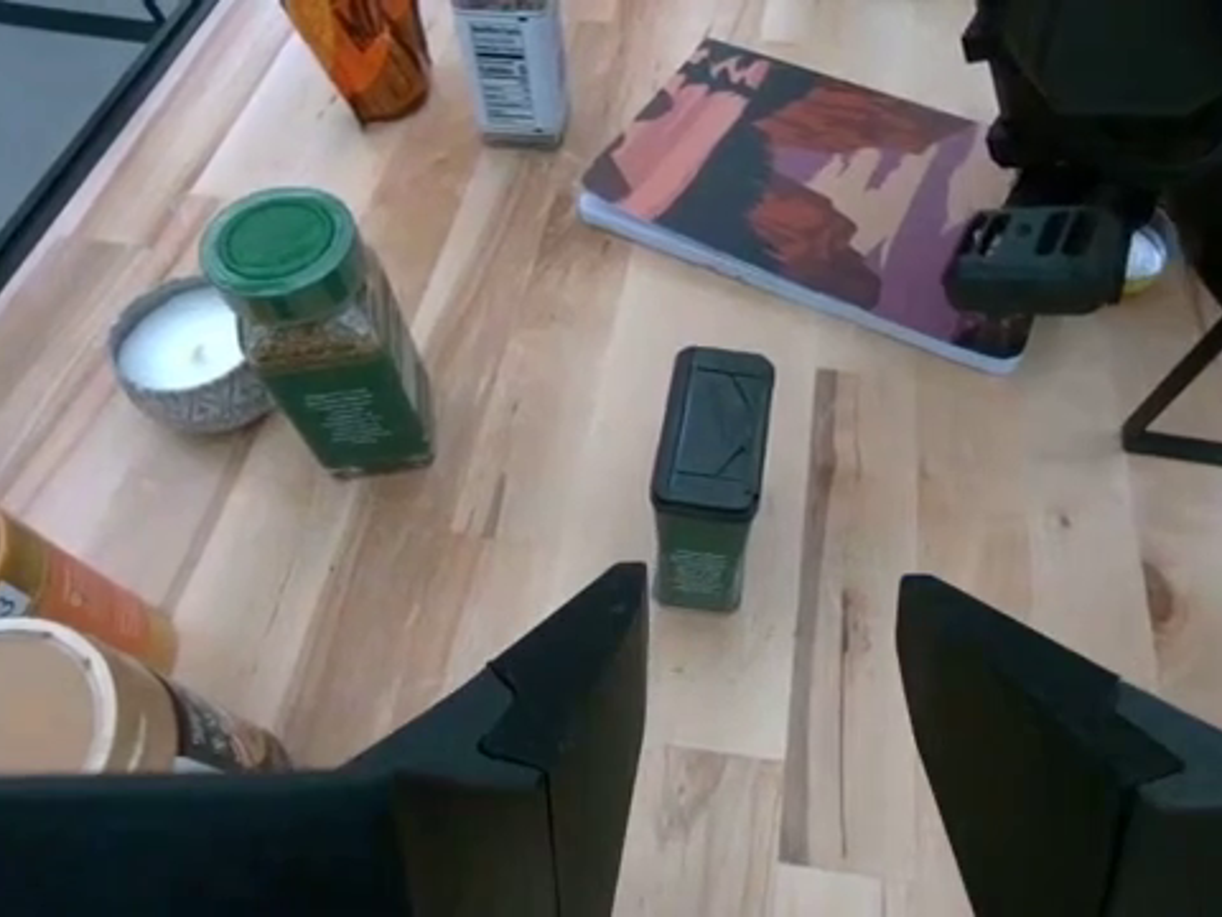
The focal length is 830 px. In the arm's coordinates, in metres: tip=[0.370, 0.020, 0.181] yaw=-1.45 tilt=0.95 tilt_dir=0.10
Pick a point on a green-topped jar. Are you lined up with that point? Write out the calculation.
Green-topped jar: pixel (319, 332)
Spot straight below the gripper: (722, 843)
Offset right in the image ≈ -0.127 m
Offset up in the image ≈ 0.128 m
Image right, in the arm's axes = (cos(yaw), sin(yaw)) = (cos(-1.45), sin(-1.45)) = (0.121, -0.993)
Image up, in the arm's axes = (-sin(yaw), cos(yaw)) = (0.993, 0.121)
Move = offset right * image right + offset up * image up = -0.127 * (0.121, -0.993) + 0.128 * (0.993, 0.121) = (0.112, 0.142) m
Target = tip + move = (0.370, 0.020) + (0.112, 0.142) = (0.482, 0.162) m
Distance to move = sqrt(0.112^2 + 0.142^2) = 0.181 m
Lined up (within 0.02 m)? 0.181 >= 0.02, so no
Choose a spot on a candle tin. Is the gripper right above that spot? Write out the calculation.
Candle tin: pixel (174, 345)
Spot straight below the gripper: (722, 843)
Offset right in the image ≈ -0.213 m
Offset up in the image ≈ 0.169 m
Image right, in the arm's axes = (cos(yaw), sin(yaw)) = (cos(-1.45), sin(-1.45)) = (0.121, -0.993)
Image up, in the arm's axes = (-sin(yaw), cos(yaw)) = (0.993, 0.121)
Move = offset right * image right + offset up * image up = -0.213 * (0.121, -0.993) + 0.169 * (0.993, 0.121) = (0.142, 0.232) m
Target = tip + move = (0.370, 0.020) + (0.142, 0.232) = (0.512, 0.252) m
Distance to move = sqrt(0.142^2 + 0.232^2) = 0.272 m
Lined up (within 0.02 m)? 0.272 >= 0.02, so no
